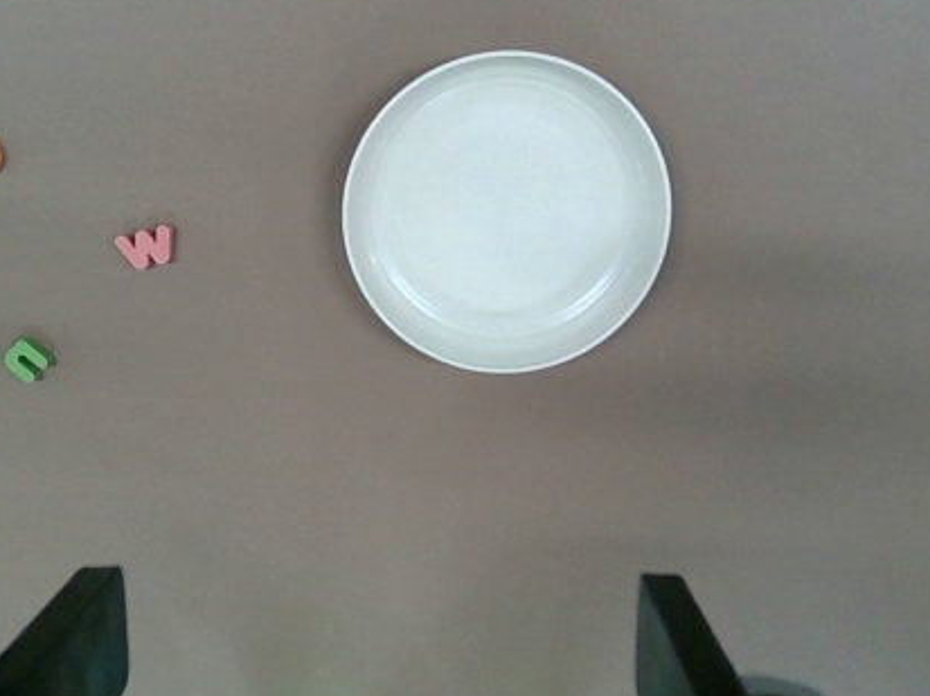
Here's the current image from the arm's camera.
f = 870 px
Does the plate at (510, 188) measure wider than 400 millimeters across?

No.

